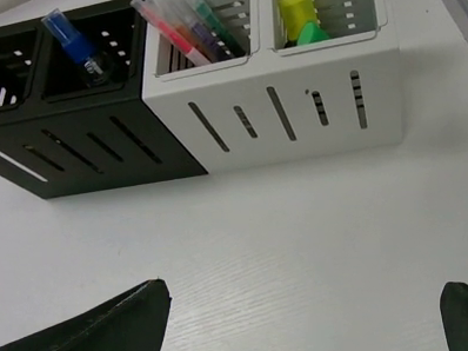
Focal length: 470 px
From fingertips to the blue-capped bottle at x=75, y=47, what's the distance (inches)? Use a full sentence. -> The blue-capped bottle at x=75, y=47 sits 13.4 in from the gripper's fingertips.
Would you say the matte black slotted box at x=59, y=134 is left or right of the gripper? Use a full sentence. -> Relative to the gripper, the matte black slotted box at x=59, y=134 is on the left.
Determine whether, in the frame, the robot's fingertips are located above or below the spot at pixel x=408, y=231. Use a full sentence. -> In the frame, the robot's fingertips are below the spot at pixel x=408, y=231.
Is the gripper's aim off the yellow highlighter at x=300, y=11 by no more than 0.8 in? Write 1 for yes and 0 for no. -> 0
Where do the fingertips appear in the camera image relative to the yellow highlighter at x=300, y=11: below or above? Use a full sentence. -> The fingertips appear below the yellow highlighter at x=300, y=11 in the camera image.
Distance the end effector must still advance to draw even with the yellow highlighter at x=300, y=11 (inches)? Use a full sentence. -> Projected onto the approach axis, the distance from the fingertips to the yellow highlighter at x=300, y=11 comes to 11.1 in.
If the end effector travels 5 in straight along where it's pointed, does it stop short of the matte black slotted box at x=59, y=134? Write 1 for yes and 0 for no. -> 1
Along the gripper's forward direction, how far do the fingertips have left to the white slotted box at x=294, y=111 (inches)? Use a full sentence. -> Along the tool axis, the white slotted box at x=294, y=111 sits beyond the tool tip by 8.8 in.
